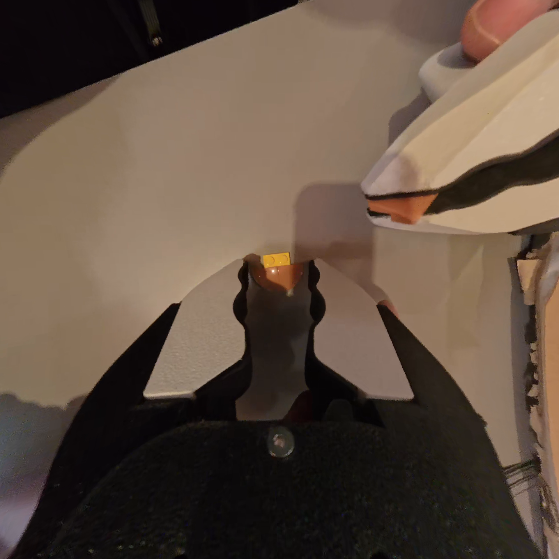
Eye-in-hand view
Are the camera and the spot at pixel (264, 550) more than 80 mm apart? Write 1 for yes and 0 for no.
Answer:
0
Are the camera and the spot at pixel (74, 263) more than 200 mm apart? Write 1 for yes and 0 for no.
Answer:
0
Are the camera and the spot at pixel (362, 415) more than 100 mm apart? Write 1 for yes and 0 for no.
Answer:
0
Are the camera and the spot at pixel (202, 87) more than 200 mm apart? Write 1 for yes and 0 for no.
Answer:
0
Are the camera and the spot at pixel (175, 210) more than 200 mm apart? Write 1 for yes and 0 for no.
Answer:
0
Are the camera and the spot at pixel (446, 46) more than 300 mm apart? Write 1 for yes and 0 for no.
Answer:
0
